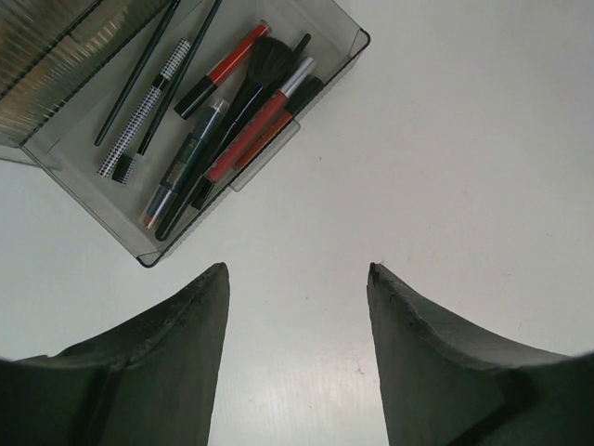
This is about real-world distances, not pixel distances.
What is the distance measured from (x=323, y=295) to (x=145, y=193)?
176 mm

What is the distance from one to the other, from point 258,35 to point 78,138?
17.2 centimetres

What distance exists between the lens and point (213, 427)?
1.140ft

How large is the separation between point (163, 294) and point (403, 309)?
286 millimetres

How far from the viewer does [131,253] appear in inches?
13.36

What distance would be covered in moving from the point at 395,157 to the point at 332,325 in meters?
0.159

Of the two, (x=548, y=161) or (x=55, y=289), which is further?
(x=548, y=161)

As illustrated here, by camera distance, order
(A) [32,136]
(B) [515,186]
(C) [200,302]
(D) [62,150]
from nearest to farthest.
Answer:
1. (C) [200,302]
2. (A) [32,136]
3. (D) [62,150]
4. (B) [515,186]

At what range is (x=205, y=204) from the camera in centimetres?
33.8

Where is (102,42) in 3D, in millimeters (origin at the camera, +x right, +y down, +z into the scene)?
(-127, -117, 259)

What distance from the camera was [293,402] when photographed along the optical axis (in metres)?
0.351

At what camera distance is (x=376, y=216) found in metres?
0.352

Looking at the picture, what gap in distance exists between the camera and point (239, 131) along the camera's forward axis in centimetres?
33.1

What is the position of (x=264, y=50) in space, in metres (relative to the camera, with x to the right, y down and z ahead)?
(-0.026, -0.140, 0.325)

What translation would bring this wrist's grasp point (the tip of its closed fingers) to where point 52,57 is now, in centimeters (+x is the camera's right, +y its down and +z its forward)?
(-14.4, -11.6, 8.5)

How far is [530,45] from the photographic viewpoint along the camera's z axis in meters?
0.357

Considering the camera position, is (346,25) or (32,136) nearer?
(32,136)

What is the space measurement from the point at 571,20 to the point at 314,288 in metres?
0.338

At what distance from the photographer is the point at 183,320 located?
0.091 meters

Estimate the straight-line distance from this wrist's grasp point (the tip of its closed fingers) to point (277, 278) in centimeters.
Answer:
20.1

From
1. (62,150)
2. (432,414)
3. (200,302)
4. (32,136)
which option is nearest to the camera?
(432,414)

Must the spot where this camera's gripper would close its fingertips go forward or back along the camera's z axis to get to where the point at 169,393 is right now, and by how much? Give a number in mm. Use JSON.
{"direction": "back", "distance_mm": 69}

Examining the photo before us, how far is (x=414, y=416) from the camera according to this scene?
0.086m

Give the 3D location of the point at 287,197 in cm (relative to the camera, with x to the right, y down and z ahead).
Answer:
(-0.8, -2.2, 34.7)

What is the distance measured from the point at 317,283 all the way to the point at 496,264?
164mm

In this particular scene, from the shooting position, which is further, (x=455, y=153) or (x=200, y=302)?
(x=455, y=153)

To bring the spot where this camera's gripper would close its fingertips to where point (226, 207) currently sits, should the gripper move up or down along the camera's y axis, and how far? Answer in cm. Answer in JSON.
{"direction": "up", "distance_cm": 3.1}
